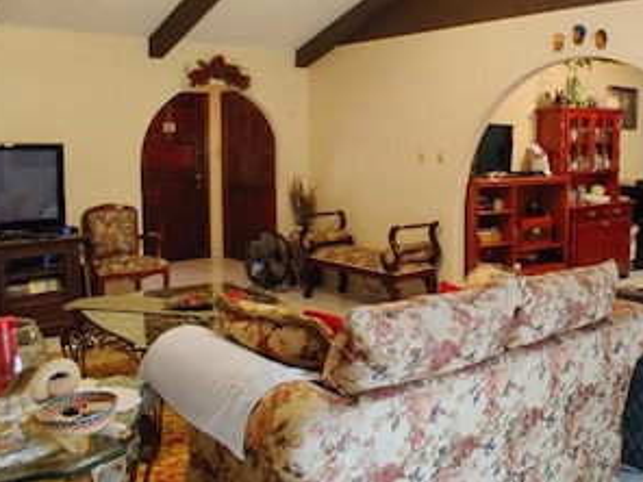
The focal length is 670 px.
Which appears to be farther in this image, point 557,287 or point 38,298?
point 38,298

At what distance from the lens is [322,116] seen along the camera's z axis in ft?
23.4

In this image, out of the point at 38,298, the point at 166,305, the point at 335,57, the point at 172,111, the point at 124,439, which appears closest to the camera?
the point at 124,439

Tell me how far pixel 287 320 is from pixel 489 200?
4.21 metres

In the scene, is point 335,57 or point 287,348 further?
point 335,57

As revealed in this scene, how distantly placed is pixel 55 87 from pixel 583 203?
4866 mm

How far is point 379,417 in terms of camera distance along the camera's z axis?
1935mm

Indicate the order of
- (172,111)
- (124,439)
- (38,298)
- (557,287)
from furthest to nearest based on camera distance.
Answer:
(172,111)
(38,298)
(557,287)
(124,439)

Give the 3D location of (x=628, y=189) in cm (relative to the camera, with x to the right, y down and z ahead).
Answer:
(333, -55, 685)

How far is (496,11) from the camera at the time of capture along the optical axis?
5081 mm

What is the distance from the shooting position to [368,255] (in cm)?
596

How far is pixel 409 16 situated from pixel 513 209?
2.01m

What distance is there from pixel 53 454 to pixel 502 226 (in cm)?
491

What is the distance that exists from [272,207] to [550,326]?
210 inches

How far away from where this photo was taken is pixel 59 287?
558 centimetres

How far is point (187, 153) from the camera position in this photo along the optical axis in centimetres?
835

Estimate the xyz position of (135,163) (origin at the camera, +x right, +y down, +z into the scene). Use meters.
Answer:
(-1.62, -0.73, 6.42)

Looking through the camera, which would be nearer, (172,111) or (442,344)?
(442,344)

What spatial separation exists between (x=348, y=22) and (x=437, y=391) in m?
5.09

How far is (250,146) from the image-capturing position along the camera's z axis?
789 cm

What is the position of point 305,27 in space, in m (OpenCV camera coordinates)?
(-0.14, -2.09, 6.51)

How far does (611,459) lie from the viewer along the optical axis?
8.96 feet

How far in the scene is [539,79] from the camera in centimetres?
646
